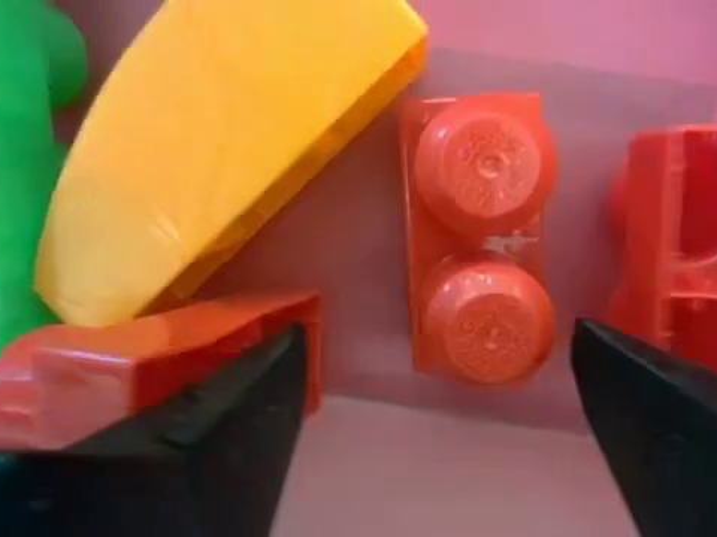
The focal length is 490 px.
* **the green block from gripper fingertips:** 4.2 inches.
